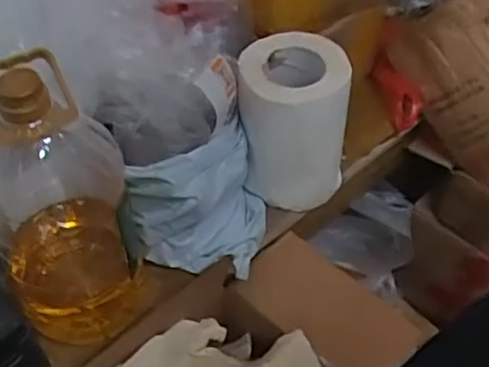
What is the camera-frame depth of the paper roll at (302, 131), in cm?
84.9
